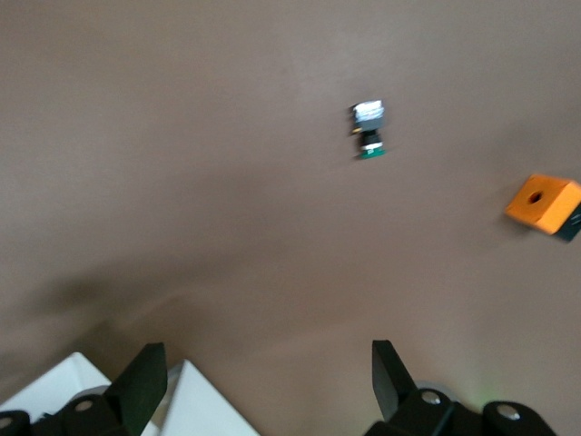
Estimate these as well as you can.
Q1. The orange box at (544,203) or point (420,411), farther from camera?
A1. the orange box at (544,203)

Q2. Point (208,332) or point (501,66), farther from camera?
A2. point (208,332)

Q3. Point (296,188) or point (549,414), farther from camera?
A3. point (549,414)

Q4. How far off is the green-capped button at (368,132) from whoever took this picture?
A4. 508 millimetres

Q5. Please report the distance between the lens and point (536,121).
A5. 538 millimetres

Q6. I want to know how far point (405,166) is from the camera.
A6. 545 millimetres

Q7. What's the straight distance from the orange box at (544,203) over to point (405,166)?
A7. 206 millimetres

